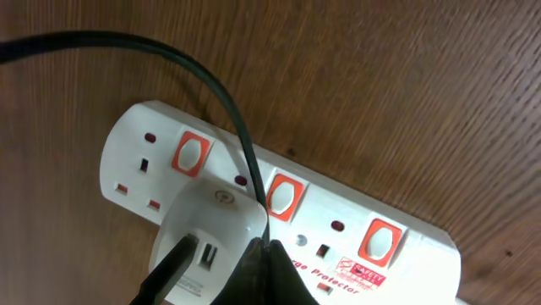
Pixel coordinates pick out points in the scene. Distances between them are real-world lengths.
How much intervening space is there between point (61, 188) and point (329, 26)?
231 millimetres

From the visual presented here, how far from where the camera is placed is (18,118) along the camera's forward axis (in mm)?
205

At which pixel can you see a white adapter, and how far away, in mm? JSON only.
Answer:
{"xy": [211, 222], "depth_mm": 119}

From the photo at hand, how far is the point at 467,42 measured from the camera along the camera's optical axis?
12.5 cm

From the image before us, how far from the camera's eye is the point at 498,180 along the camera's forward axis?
5.48 inches

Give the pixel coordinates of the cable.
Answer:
(215, 85)

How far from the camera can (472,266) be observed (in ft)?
0.512

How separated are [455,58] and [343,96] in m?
0.053

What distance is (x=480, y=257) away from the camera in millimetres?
153

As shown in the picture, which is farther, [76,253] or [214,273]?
[76,253]

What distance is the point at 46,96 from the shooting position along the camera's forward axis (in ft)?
0.631

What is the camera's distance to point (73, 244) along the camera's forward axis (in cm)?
23.6

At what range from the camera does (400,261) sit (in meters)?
0.139

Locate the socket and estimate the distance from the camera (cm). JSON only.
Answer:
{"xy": [397, 271], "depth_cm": 14.0}

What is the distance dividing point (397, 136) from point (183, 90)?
125mm

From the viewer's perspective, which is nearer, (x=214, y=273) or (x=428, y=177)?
(x=214, y=273)

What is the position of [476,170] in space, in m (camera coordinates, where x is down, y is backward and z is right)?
(0.010, -0.140, 0.107)

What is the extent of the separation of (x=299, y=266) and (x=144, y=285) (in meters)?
0.085

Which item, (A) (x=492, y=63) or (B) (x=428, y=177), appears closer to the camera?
(A) (x=492, y=63)

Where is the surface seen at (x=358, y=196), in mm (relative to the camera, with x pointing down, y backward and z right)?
(25, -150, 50)
